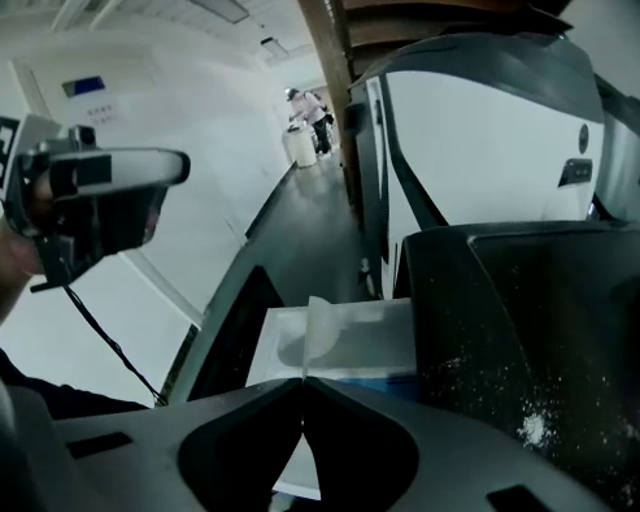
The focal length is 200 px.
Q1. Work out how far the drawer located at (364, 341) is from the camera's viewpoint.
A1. 15.8cm.

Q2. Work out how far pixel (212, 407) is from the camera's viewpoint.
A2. 5.4cm.

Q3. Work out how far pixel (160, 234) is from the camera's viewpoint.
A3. 113.6cm.

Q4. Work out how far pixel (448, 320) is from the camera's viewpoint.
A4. 10.5cm.

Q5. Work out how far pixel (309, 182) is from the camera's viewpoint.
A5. 310.1cm.

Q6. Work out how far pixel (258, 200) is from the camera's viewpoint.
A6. 253.1cm.

